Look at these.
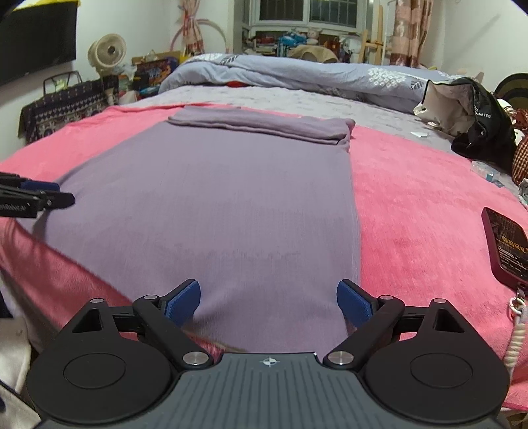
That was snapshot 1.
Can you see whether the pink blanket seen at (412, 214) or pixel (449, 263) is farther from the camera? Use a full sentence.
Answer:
Of the pink blanket seen at (412, 214) and pixel (449, 263), the one sitting further away is the pink blanket seen at (412, 214).
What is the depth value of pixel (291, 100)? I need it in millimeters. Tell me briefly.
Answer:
Pixel (291, 100) appears at a camera distance of 779 millimetres.
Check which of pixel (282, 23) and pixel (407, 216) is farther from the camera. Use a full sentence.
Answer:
Seen from the camera, of pixel (282, 23) and pixel (407, 216) the further one is pixel (282, 23).
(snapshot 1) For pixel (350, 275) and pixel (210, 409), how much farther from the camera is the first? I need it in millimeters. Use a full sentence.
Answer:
Along the optical axis, pixel (350, 275) is offset behind pixel (210, 409) by 117 millimetres.
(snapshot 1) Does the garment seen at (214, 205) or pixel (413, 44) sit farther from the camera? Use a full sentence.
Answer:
Comparing pixel (413, 44) and the garment seen at (214, 205), the more distant object is pixel (413, 44).
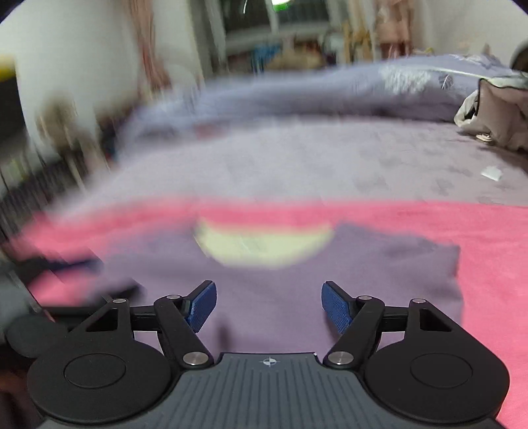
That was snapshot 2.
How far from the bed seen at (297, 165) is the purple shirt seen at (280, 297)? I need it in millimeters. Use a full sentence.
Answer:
The purple shirt seen at (280, 297) and the bed seen at (297, 165) are 331 millimetres apart.
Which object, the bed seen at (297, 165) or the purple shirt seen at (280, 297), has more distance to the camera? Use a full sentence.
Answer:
Comparing the purple shirt seen at (280, 297) and the bed seen at (297, 165), the more distant object is the bed.
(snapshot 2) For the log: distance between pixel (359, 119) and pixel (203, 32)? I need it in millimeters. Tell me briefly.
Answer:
The straight-line distance between pixel (359, 119) and pixel (203, 32) is 2280 millimetres.
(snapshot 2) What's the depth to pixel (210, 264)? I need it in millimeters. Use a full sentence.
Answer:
The estimated depth of pixel (210, 264) from the camera is 226 millimetres.
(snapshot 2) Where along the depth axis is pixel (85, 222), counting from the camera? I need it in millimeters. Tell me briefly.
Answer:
The camera is separated from pixel (85, 222) by 406 millimetres.
